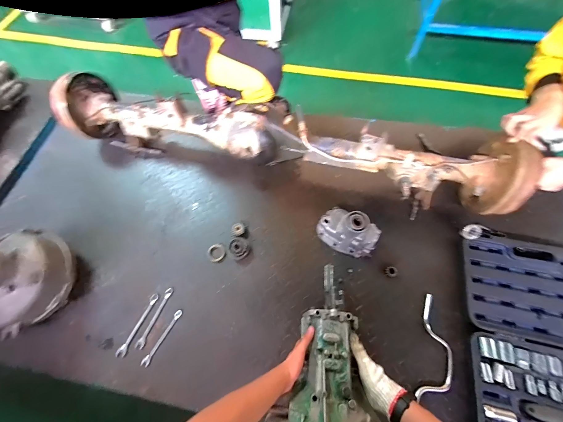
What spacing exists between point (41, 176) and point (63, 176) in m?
0.09

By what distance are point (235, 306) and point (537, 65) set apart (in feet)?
3.89

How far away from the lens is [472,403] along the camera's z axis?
583 mm

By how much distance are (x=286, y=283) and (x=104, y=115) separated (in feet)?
2.86

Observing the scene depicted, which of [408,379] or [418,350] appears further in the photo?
[418,350]

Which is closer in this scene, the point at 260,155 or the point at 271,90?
the point at 271,90

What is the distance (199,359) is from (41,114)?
1.31 metres

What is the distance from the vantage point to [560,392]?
1.892 feet

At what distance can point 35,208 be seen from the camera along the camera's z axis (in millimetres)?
860

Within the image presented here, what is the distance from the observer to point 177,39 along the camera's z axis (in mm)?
726

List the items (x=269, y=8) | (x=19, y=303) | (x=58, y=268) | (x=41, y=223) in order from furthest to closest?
(x=269, y=8) → (x=41, y=223) → (x=58, y=268) → (x=19, y=303)

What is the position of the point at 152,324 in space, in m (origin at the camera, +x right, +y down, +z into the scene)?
(-0.378, 0.334, 0.701)

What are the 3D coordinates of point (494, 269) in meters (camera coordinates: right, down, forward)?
(0.633, 0.174, 0.710)

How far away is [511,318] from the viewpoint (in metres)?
0.66

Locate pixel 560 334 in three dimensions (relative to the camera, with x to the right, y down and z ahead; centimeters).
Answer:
(74.7, 33.0, 64.0)

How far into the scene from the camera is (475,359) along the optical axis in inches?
24.10

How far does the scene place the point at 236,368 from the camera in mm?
663

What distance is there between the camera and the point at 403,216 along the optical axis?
823mm

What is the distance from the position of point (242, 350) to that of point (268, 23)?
86.72 inches

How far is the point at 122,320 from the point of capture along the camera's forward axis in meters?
0.69

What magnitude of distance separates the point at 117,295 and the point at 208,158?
0.56 meters

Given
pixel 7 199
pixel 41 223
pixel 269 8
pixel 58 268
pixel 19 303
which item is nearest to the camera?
pixel 19 303
